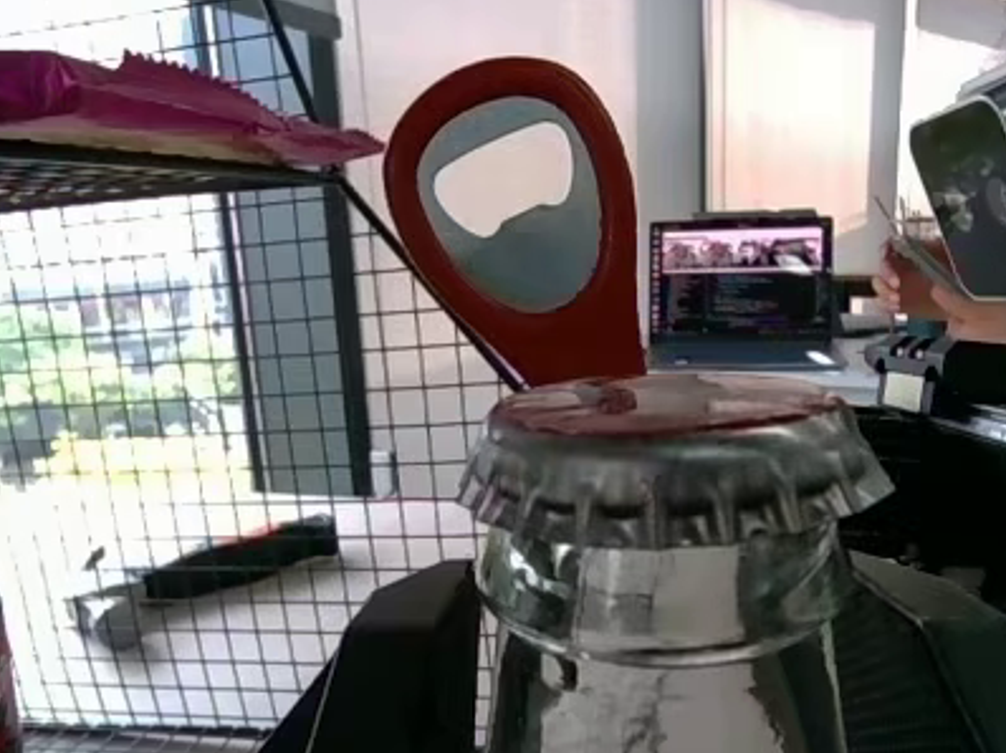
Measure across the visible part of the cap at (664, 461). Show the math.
Physical size ≈ 3.2 cm
Opposite edges: (471, 461), (875, 461)
Size in pixels = 875 - 471 = 404 px
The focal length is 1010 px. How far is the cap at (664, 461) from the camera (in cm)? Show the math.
Depth = focal length * physical size / size in pixels = 1010 * 3.2 / 404 = 8.0 cm
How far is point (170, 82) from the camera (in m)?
0.193
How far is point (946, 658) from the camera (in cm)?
7.3
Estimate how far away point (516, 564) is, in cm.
8.1
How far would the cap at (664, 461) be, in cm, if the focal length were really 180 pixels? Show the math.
Depth = focal length * physical size / size in pixels = 180 * 3.2 / 404 = 1.4 cm
